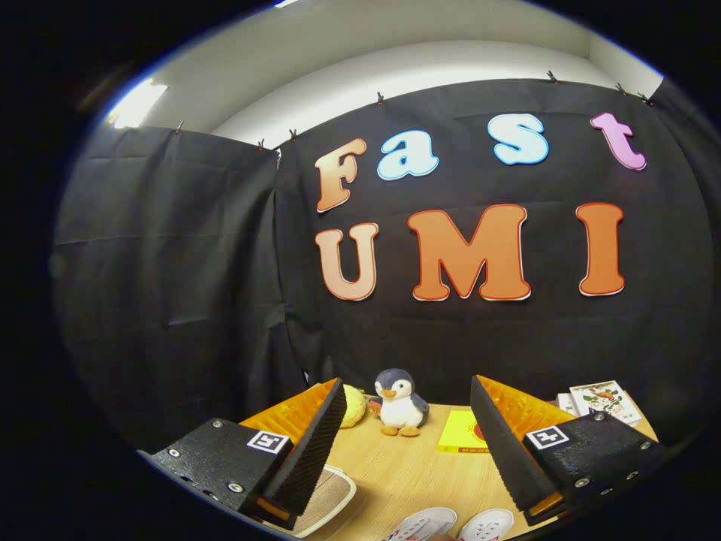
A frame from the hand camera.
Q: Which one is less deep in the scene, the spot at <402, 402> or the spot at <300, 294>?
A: the spot at <402, 402>
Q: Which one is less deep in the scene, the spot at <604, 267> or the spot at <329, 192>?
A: the spot at <604, 267>
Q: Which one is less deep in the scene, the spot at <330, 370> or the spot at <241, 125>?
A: the spot at <330, 370>
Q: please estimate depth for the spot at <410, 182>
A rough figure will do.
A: 0.80 meters
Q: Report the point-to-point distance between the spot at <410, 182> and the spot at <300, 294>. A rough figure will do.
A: 0.73 meters
